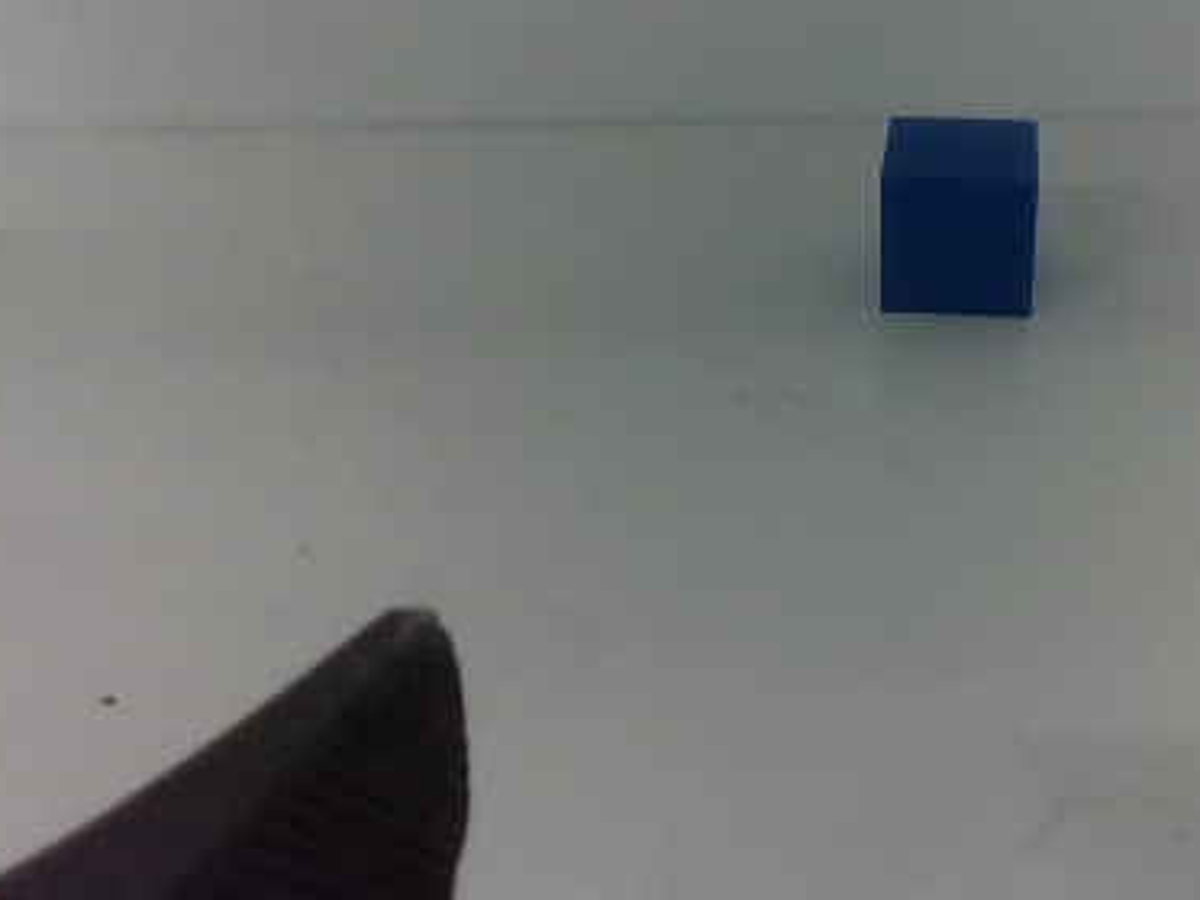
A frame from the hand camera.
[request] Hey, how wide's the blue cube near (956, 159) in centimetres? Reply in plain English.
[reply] The breadth of the blue cube near (956, 159) is about 4.9 cm.
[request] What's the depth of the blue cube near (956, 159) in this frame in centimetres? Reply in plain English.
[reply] The blue cube near (956, 159) has a depth from the camera of 47.5 cm.
